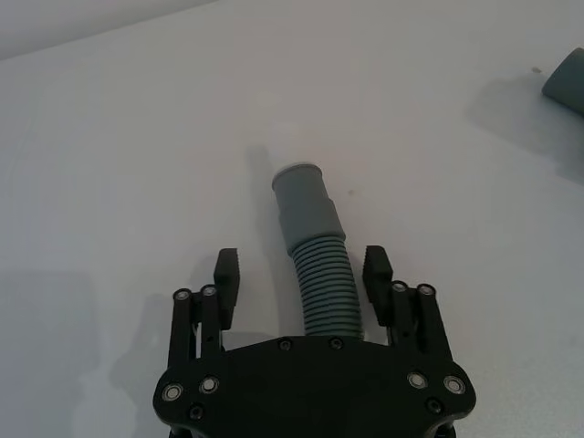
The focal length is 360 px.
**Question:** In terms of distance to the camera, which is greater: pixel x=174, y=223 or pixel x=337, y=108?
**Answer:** Pixel x=337, y=108.

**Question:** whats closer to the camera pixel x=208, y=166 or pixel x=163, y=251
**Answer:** Pixel x=163, y=251.

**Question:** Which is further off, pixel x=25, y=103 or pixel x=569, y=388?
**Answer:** Pixel x=25, y=103.

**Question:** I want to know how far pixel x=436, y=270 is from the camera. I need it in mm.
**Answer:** 178mm.

